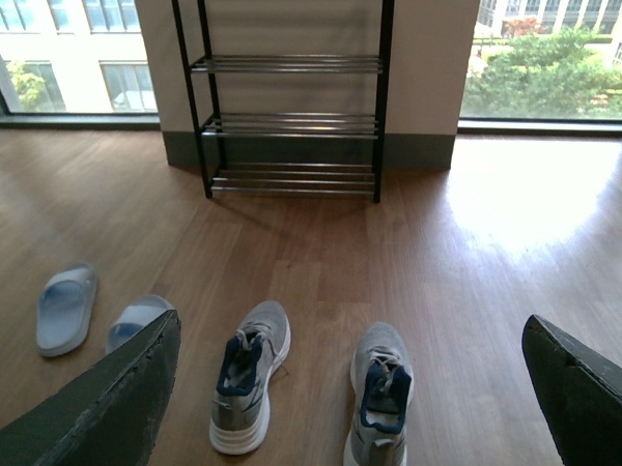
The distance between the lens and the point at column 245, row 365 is 59.6 cm.
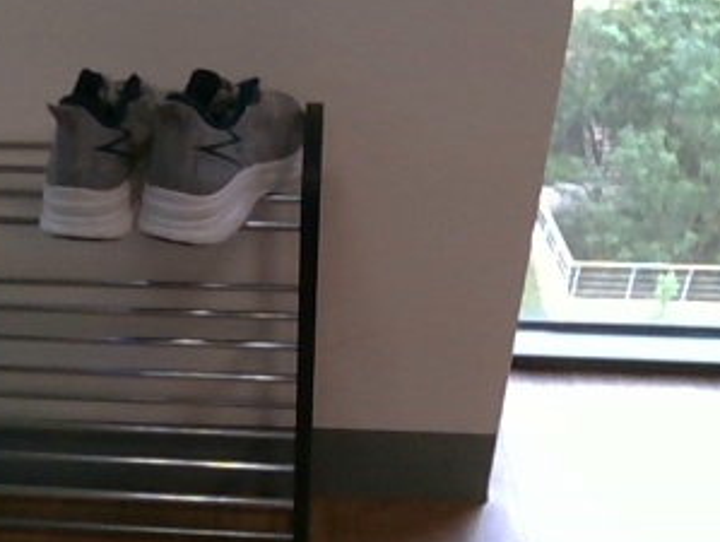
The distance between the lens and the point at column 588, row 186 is 147.8 cm.
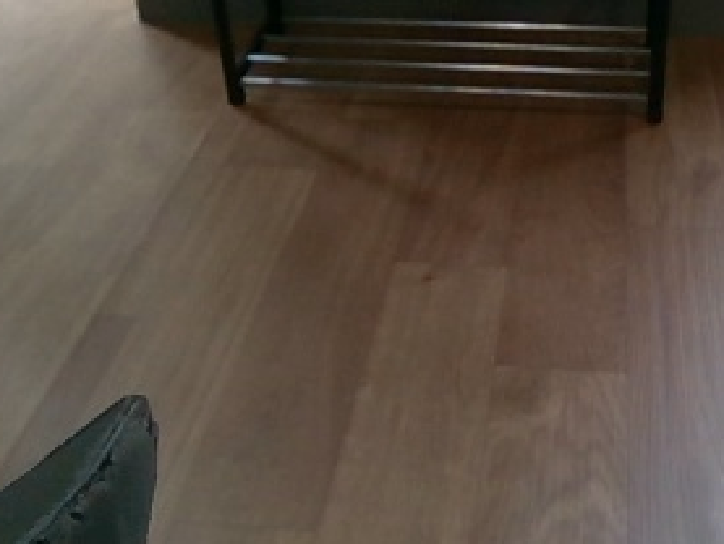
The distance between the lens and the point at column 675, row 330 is 86.4 cm.
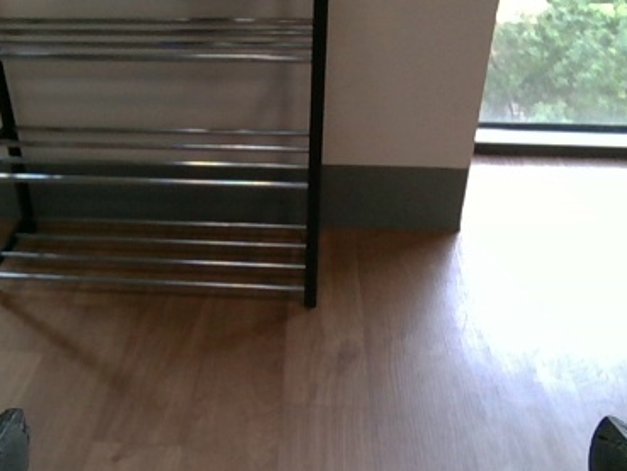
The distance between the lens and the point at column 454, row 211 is 115.4 cm.
